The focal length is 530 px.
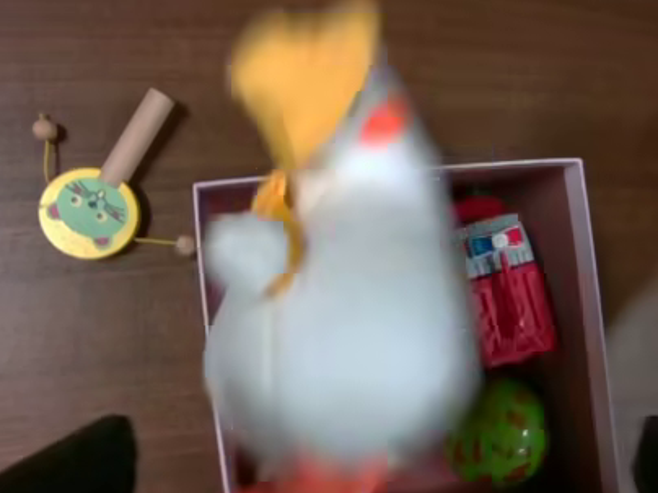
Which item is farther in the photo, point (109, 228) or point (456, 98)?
point (456, 98)

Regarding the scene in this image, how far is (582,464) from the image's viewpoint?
10.90 inches

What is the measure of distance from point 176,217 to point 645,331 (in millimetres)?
329

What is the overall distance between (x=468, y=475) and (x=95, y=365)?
0.218m

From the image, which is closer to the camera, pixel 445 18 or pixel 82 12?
pixel 82 12

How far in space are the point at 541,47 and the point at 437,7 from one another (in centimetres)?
8.1

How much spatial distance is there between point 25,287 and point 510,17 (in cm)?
35.1

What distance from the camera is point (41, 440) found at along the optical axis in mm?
303

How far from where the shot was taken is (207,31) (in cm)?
33.3

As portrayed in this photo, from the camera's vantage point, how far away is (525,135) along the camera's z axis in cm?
35.6

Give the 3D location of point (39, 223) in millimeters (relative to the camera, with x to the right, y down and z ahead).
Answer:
(-159, -13, 312)

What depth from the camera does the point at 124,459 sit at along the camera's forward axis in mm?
96

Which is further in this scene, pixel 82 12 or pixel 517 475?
pixel 82 12

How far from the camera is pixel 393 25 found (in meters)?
0.350

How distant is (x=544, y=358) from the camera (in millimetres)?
300

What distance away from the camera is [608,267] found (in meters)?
0.358

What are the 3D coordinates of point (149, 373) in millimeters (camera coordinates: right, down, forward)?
(-101, 73, 313)

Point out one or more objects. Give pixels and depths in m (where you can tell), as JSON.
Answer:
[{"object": "container", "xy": [595, 319], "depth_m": 0.260}, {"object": "wooden handle", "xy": [139, 135], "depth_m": 0.306}, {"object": "bird toy", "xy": [339, 319]}]
